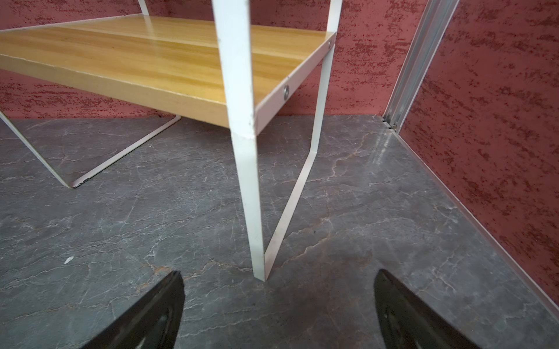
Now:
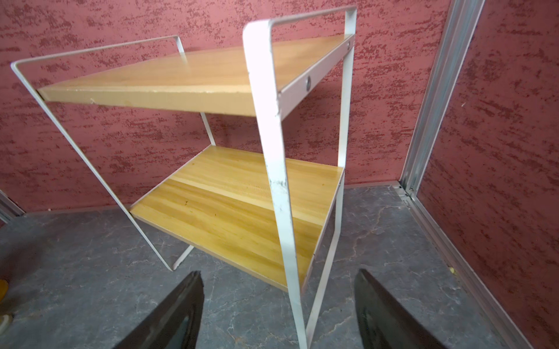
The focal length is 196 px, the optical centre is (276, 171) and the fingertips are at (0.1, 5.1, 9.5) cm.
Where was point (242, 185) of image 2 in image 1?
[176, 34]
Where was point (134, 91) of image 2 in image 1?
out of view
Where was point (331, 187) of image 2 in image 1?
[314, 40]
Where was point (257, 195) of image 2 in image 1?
[199, 39]
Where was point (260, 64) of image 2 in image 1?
out of view
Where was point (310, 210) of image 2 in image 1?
[283, 50]
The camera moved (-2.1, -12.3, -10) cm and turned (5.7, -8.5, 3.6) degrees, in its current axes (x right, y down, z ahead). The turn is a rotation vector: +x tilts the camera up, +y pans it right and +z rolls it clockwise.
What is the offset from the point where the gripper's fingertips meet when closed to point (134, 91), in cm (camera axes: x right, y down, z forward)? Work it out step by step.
Match in image 1: out of view, so can't triangulate
Estimated depth ≈ 13.4 cm
Right of the camera ≈ -9.7 cm
Down from the camera ≈ -5.1 cm
Offset = (right, down, depth) − fingertips = (-9.7, -5.1, 13.4) − (0.1, 5.1, 9.5) = (-9.8, -10.2, 3.9) cm
Between the fingers? no
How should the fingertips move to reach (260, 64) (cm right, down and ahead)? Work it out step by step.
Match in image 1: out of view, so can't triangulate
Estimated depth ≈ 8.3 cm
Right of the camera ≈ -0.7 cm
Down from the camera ≈ -4.2 cm
Offset = (right, down, depth) − fingertips = (-0.7, -4.2, 8.3) − (0.1, 5.1, 9.5) = (-0.8, -9.3, -1.2) cm
Between the fingers? no
